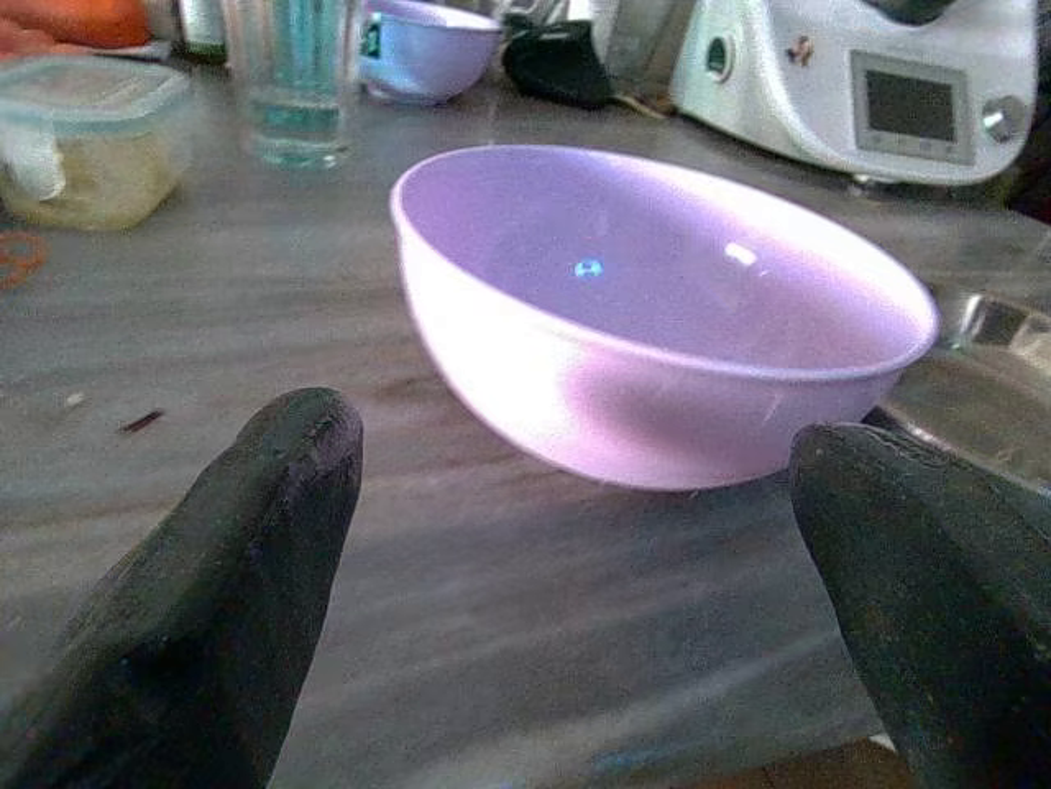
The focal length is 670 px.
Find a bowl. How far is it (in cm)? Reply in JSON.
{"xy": [739, 308], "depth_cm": 22.8}
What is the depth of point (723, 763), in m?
0.134
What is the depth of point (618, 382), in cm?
13.0
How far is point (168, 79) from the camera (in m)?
0.279
